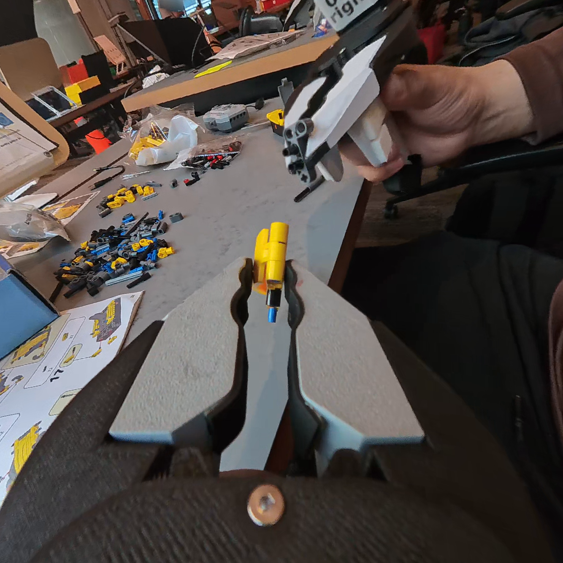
<question>The grey table at pixel (232, 210) closer than 640 millimeters to the lens?</question>
<answer>yes</answer>
<question>Quick one: depth of pixel (32, 314)? Report lengths in millimetres.</question>
<answer>256 millimeters</answer>
<question>Of pixel (528, 235) and pixel (551, 271), which is a longer way from the camera?</question>
<answer>pixel (528, 235)</answer>
<question>What is the depth separation between pixel (235, 265) and pixel (147, 287), the farther of the two? Report lengths in millimetres.</question>
<answer>155 millimeters</answer>
<question>camera to pixel (348, 255) distance pls
Report lengths in millimetres.</question>
<answer>270 millimeters</answer>
<question>How far away does pixel (360, 428) sit from the point where this was shot? Report lengths in millimetres.</question>
<answer>65 millimeters</answer>
<question>Measure the straight-line distance from the grey table at pixel (232, 210) to pixel (528, 235). Report lengths in millimetres.</question>
<answer>696 millimeters</answer>
